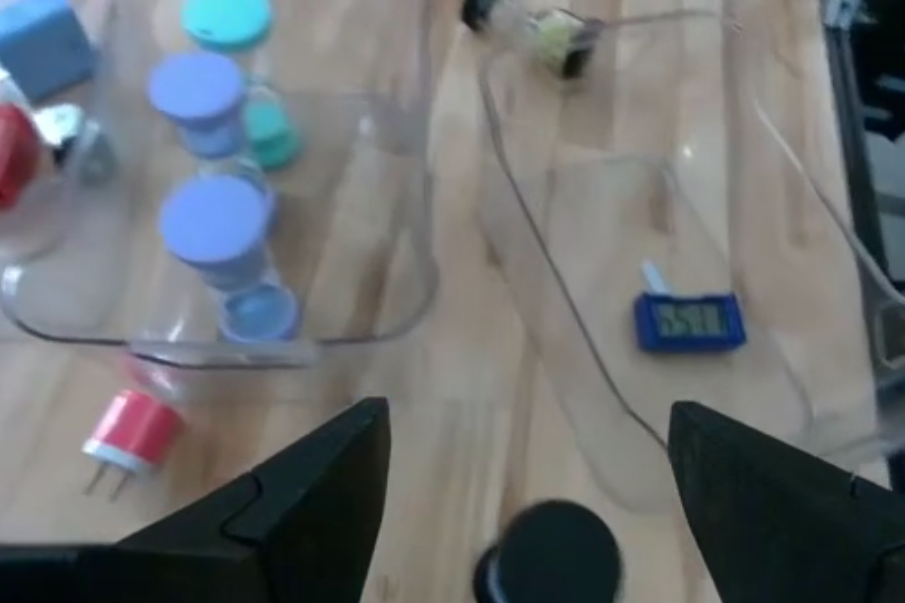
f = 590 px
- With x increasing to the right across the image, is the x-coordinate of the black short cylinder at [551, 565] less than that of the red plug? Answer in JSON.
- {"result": "no"}
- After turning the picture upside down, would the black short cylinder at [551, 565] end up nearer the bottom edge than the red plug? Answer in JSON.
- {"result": "no"}
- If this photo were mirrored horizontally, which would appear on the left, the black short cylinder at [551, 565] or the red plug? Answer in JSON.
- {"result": "the black short cylinder"}
